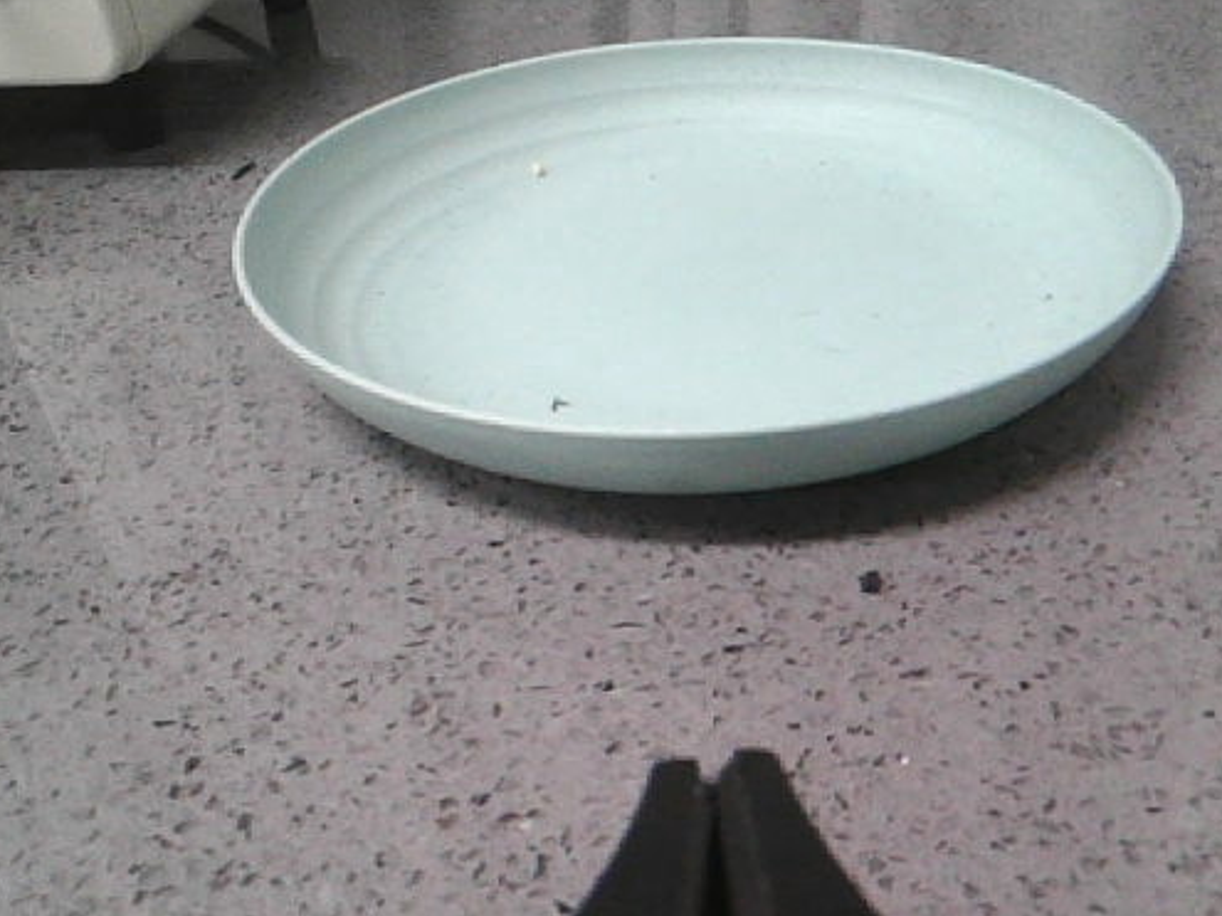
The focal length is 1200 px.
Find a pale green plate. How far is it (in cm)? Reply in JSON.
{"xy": [707, 248], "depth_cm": 29.6}
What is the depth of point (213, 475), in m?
0.233
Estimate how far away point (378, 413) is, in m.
0.212
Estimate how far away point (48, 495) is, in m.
0.230
